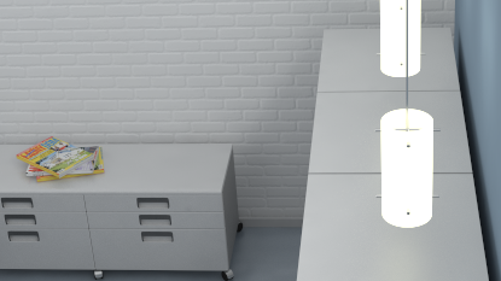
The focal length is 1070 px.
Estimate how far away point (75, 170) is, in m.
4.88
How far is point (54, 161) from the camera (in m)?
4.87
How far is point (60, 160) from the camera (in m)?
4.87
